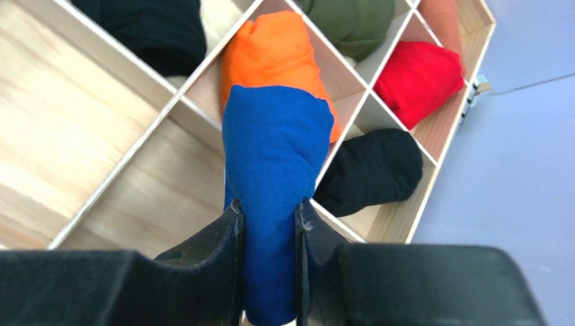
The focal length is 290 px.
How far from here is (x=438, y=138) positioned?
0.997 feet

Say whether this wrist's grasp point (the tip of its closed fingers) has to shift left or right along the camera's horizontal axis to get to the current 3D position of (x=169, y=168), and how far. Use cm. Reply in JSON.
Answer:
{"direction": "left", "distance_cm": 7.6}

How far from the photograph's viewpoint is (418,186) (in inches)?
11.09

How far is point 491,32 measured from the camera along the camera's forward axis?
1.147 feet

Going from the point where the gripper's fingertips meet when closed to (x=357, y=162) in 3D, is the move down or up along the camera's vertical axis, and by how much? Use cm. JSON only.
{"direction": "up", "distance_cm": 2.0}

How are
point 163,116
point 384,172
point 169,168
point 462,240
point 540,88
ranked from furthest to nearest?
point 540,88 → point 462,240 → point 384,172 → point 169,168 → point 163,116

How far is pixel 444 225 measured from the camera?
35.2 cm

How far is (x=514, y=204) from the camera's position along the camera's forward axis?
306mm

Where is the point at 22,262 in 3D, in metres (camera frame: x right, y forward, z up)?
(-0.030, 0.033, -0.011)

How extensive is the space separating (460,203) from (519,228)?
0.072 meters

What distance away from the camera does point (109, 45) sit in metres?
0.156

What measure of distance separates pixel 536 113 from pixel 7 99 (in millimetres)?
506

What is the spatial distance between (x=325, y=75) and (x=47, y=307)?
246mm

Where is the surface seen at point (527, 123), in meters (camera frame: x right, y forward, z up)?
(0.295, 0.358, 0.053)

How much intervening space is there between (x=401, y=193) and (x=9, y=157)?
27.4 centimetres

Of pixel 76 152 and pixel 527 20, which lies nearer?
pixel 76 152

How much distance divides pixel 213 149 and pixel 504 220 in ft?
0.989

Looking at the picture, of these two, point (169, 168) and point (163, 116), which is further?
point (169, 168)

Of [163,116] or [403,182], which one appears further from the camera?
[403,182]

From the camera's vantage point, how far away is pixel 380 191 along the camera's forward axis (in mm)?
237

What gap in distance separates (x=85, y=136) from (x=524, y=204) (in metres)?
0.393

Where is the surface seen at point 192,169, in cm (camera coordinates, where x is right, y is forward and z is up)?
(-6.9, 21.4, -0.2)

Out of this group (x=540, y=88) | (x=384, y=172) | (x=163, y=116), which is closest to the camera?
(x=163, y=116)

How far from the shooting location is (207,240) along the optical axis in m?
0.087

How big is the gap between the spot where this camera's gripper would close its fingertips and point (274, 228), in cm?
3.7

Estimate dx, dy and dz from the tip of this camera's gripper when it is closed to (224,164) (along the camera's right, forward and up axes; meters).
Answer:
(-0.041, 0.076, 0.019)

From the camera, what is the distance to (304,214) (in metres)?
0.107
